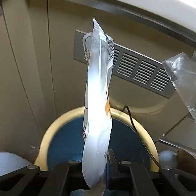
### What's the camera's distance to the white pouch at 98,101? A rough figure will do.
It's about 10 cm away.

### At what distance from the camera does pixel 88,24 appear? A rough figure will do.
Estimated at 32 cm.

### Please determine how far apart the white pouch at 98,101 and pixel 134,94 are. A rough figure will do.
Around 34 cm.

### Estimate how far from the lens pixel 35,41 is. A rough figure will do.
40 cm from the camera.

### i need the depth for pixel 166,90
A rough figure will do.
Maybe 38 cm.

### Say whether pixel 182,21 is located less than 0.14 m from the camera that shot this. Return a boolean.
False

